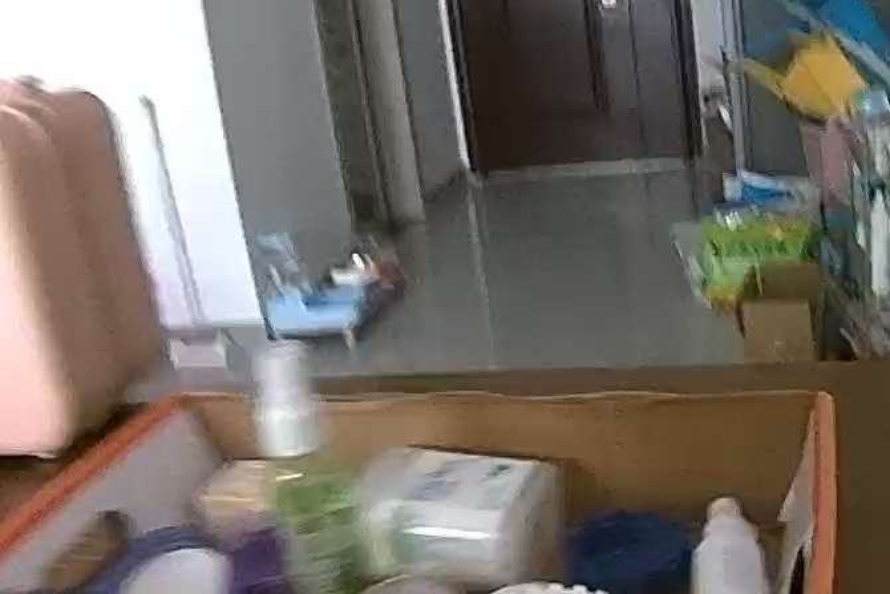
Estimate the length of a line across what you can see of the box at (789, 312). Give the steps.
Real size ≈ 18.4 cm
Endpoints: (737, 312), (821, 312)
Apparent size = 821 - 737 = 84 px
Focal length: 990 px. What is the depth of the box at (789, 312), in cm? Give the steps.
Distance from the camera = focal length * real size / apparent size = 990 * 18.4 / 84 = 216.9 cm
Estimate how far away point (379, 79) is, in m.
4.005
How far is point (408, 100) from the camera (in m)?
4.104
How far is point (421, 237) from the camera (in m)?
4.064
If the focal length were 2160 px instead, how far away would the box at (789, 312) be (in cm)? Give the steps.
Distance from the camera = focal length * real size / apparent size = 2160 * 18.4 / 84 = 473.1 cm
